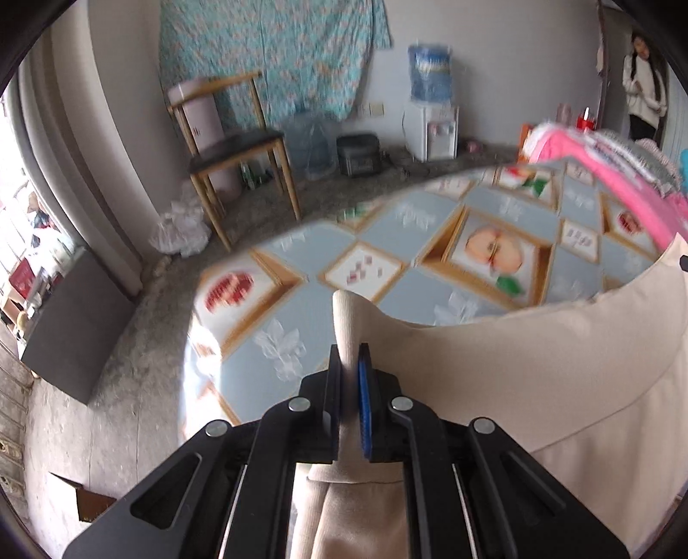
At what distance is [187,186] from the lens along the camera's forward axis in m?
1.16

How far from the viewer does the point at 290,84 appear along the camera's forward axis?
3.780 feet

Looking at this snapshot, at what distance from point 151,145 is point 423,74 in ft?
4.90

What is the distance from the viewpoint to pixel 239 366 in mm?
205

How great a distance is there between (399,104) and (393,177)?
0.56m

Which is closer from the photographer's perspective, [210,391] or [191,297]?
[210,391]

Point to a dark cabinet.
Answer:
[73,327]

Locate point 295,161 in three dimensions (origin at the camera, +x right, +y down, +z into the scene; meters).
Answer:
(-0.278, -0.734, 1.367)

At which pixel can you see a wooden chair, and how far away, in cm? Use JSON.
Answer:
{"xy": [232, 146], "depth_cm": 86.6}

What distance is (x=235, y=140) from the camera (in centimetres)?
92.2

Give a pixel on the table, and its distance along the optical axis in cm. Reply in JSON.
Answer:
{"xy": [378, 241], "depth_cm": 28.0}

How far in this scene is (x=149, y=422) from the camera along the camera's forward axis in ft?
1.97

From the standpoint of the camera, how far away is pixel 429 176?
1.30 metres

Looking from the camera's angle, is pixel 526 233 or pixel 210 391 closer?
pixel 210 391

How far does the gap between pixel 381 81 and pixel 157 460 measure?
205.4 cm

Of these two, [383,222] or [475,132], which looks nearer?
[383,222]

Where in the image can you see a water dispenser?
(430, 112)

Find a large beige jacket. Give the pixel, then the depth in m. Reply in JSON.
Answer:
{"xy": [537, 370], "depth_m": 0.119}

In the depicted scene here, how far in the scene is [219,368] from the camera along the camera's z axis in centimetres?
20.8

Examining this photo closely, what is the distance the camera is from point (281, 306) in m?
0.24

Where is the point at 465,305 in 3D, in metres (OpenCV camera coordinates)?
(0.106, 0.014, 0.213)

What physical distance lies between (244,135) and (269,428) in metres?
1.20
